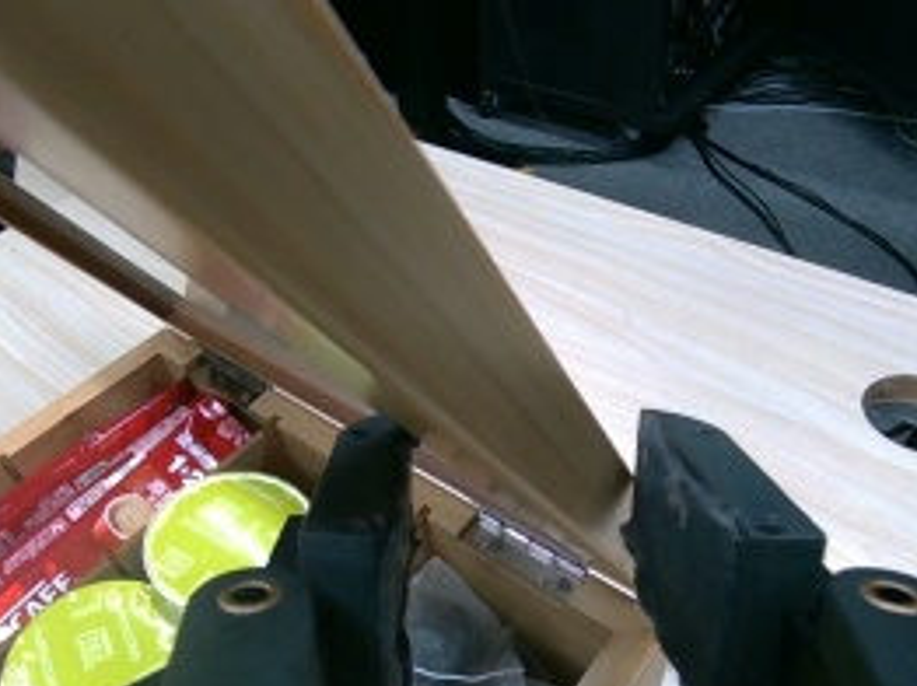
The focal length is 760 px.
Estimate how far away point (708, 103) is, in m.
1.886
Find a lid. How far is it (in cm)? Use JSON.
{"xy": [204, 113], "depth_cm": 4.4}
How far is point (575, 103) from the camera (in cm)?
174.3
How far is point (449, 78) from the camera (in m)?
1.799
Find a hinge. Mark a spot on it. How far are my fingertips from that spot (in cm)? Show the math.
Where the fingertips would meet: pixel (516, 477), depth ≈ 11.2 cm
Hinge: pixel (533, 554), depth ≈ 21.8 cm
Forward = object depth - fingertip depth = 21.8 - 11.2 = 10.6 cm
Right of the fingertips ≈ 1.3 cm
Down from the fingertips ≈ 3.0 cm
Total distance = sqrt(forward^2 + right^2 + down^2) = sqrt(10.6^2 + 1.3^2 + 3.0^2) = 11.1 cm
